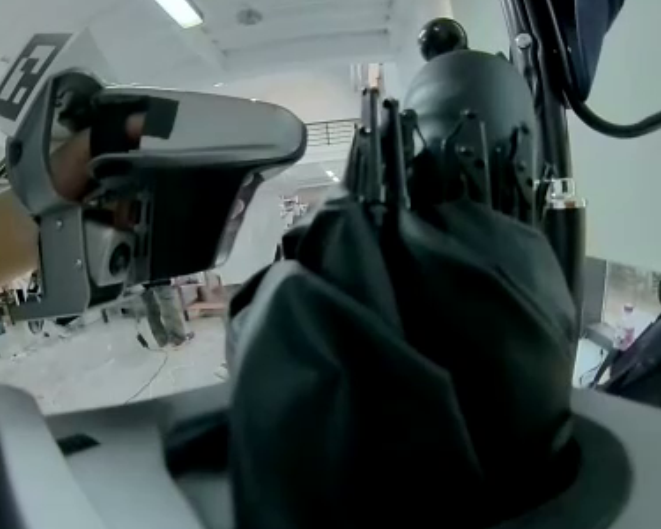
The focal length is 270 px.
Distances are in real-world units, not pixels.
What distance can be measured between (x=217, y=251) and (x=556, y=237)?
229 millimetres

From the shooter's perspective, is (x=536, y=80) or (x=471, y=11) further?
(x=471, y=11)

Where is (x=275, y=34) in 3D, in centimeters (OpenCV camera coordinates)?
(-68.8, -227.6, 221.6)

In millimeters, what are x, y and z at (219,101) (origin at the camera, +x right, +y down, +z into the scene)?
(-53, -71, 108)

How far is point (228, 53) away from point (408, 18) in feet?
6.469

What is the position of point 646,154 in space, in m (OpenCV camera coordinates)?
(0.789, -0.281, 0.342)

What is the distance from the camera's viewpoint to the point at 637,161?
376 millimetres

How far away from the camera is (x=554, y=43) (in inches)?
4.51

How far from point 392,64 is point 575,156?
2.807 m

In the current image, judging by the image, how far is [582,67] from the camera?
98mm

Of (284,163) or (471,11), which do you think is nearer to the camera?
(284,163)

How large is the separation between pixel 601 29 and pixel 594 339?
109.9 centimetres

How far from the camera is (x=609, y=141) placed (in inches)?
17.97

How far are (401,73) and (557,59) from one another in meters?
2.910

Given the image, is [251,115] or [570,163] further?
[570,163]

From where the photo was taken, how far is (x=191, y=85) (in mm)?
2674

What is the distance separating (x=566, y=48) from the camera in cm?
11.2

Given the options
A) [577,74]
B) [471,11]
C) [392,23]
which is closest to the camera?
[577,74]

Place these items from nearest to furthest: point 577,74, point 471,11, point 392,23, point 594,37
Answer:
point 594,37, point 577,74, point 471,11, point 392,23

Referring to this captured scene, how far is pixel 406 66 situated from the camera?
6.861 feet

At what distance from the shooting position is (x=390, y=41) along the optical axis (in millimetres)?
2261

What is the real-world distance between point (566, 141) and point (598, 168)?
0.784 metres

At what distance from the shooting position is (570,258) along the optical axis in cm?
14.4
